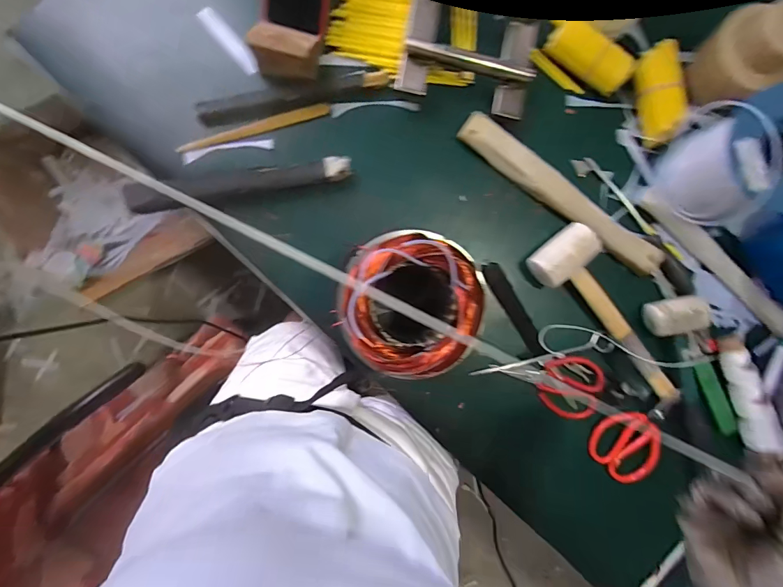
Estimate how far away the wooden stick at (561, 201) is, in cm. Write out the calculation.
Edges: (464, 122), (657, 271)
True span ≈ 34.6 cm
Span in the image = √((657 − 464)² + (271 − 122)²) = 244 px
Focal length ≈ 400 px
Distance from the camera = focal length × true span / span in the image = 400 × 34.6 / 244 = 56.7 cm
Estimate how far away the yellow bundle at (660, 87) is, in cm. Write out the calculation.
Edges: (652, 46), (667, 140)
True span ≈ 13.6 cm
Span in the image = √((667 − 652)² + (140 − 46)²) = 95 px
Distance from the camera = focal length × true span / span in the image = 400 × 13.6 / 95 = 57.3 cm
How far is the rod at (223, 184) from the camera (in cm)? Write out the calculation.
Edges: (125, 200), (351, 168)
True span ≈ 30.5 cm
Span in the image = √((351 − 125)² + (200 − 168)²) = 228 px
Distance from the camera = focal length × true span / span in the image = 400 × 30.5 / 228 = 53.5 cm
